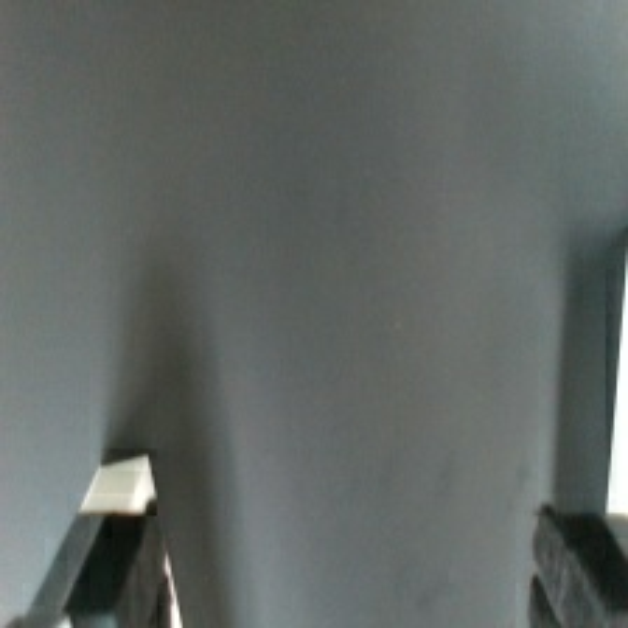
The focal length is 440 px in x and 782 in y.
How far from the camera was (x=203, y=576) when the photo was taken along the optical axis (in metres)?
0.191

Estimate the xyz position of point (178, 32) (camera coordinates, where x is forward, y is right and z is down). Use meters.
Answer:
(0.146, -0.046, -0.051)

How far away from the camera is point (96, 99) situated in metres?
0.150

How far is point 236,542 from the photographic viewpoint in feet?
0.616

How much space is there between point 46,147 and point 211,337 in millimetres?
67

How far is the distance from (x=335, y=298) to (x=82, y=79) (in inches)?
3.78

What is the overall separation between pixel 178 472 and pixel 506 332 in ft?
0.437

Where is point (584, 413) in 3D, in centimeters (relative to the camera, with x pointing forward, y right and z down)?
(17.8, 10.6, 2.4)

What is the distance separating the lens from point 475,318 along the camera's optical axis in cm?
16.9

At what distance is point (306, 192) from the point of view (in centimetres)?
15.8

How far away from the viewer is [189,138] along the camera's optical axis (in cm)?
15.3

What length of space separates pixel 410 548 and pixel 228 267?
0.335 ft

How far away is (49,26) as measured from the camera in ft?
0.476

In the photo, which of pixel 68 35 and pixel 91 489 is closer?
pixel 68 35

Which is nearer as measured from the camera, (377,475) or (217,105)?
(217,105)

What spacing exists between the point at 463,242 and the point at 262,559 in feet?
0.363

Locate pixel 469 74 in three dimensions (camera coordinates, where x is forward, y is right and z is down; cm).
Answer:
(15.0, 5.1, -4.5)

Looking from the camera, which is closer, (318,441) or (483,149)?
(483,149)

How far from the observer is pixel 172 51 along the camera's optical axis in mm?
147

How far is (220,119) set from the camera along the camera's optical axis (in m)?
0.152
